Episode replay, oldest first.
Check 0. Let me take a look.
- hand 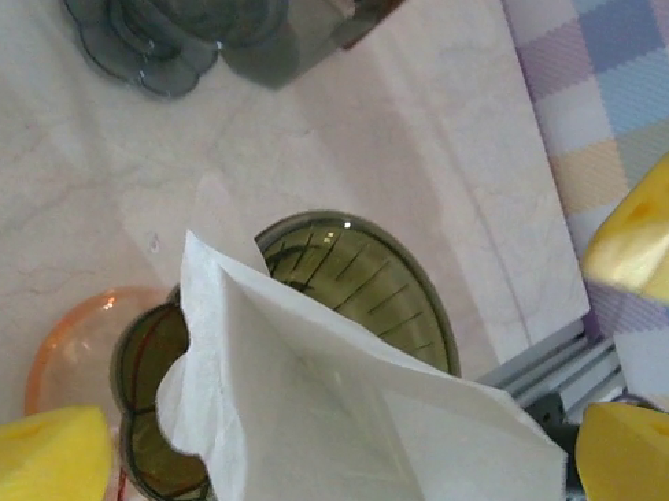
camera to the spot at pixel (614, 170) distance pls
roughly 72.0 cm
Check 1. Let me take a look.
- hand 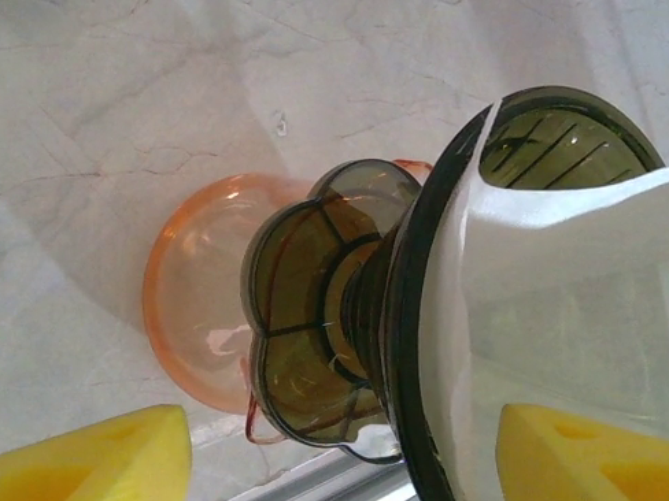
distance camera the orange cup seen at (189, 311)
roughly 23.2 cm
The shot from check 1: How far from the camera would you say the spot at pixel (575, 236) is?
roughly 12.1 cm
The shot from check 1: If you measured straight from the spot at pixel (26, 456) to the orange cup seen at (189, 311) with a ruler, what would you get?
roughly 16.1 cm
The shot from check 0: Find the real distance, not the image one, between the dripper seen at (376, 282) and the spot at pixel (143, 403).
roughly 9.4 cm
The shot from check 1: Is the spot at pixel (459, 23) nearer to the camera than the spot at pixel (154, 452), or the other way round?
the spot at pixel (154, 452)
